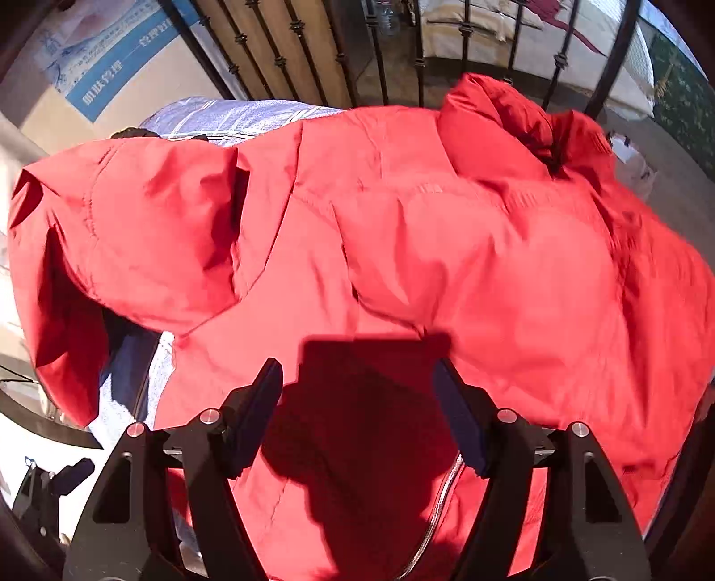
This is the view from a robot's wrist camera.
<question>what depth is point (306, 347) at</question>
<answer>~17.7 centimetres</answer>
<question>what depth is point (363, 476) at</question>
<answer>~14.7 centimetres</answer>
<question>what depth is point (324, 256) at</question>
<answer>~19.2 centimetres</answer>
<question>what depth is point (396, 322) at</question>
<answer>~17.5 centimetres</answer>
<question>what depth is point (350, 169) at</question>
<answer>~20.0 centimetres</answer>
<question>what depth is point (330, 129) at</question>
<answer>~20.6 centimetres</answer>
